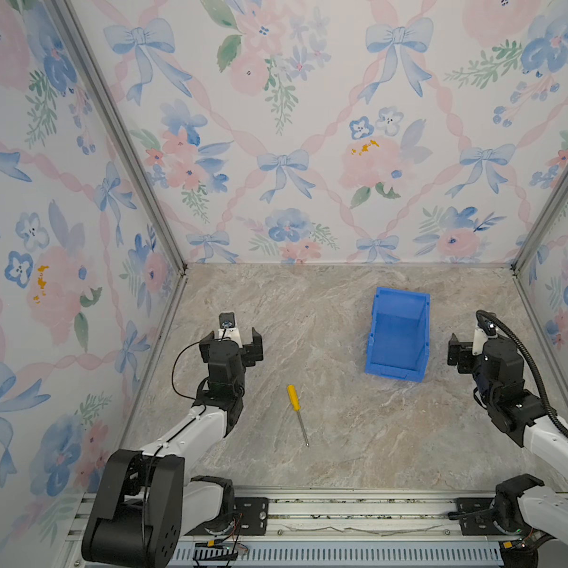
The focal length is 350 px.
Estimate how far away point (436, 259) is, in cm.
125.0
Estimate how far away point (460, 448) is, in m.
0.85
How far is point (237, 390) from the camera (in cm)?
71.2
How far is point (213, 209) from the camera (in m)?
1.09
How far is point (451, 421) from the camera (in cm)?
89.1
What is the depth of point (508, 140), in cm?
92.0
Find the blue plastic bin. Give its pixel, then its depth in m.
(400, 326), 1.064 m
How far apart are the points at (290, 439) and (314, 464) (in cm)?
8.1
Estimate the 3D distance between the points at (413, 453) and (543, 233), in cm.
78.6
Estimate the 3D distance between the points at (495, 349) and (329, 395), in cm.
44.9
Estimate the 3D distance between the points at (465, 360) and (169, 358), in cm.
78.9
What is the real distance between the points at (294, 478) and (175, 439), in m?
0.39
